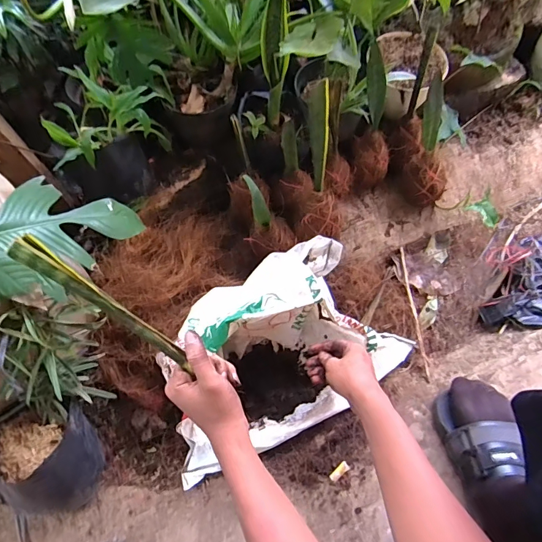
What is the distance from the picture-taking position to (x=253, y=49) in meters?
0.662

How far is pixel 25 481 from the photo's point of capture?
49.8cm

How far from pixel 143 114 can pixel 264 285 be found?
35.1cm

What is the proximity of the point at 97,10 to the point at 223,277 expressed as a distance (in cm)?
43.8

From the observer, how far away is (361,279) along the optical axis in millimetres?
775

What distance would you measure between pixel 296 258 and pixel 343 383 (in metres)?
0.211

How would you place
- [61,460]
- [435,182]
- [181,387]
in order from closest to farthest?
[181,387] → [61,460] → [435,182]

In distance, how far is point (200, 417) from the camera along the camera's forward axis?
0.430 metres

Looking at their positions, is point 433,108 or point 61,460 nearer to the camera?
point 61,460

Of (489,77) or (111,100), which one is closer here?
(111,100)

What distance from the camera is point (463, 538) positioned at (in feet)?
1.177

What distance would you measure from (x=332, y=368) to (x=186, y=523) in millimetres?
312

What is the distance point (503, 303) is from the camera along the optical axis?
0.719m

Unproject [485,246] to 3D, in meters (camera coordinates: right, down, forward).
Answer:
(0.431, -0.049, 0.816)

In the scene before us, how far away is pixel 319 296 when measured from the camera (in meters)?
0.612

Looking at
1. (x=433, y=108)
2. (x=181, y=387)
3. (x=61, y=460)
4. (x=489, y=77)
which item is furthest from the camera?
(x=489, y=77)

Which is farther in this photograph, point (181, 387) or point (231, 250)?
point (231, 250)

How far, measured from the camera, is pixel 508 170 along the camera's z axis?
0.838 metres

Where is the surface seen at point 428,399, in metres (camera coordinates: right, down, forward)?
(0.256, 0.209, 0.656)

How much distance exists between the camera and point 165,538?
1.872ft

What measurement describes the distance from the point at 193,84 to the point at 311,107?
280 millimetres

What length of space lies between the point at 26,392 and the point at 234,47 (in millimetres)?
592

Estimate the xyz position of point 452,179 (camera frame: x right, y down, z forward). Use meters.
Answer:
(0.381, -0.193, 0.852)
